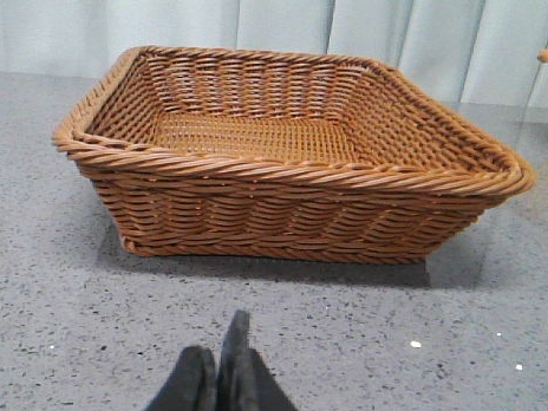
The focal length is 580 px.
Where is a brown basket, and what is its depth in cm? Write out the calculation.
Location: (287, 194)
Endpoints: (56, 148), (527, 163)
Size in the image = sqrt((527 - 56)**2 + (163 - 148)**2) = 471 px
Physical size ~ 23.4 cm
Distance from the camera = focal length * physical size / size in the image = 580 * 23.4 / 471 = 28.8 cm
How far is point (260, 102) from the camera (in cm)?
56.2
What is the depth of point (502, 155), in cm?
30.6
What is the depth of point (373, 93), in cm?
51.0
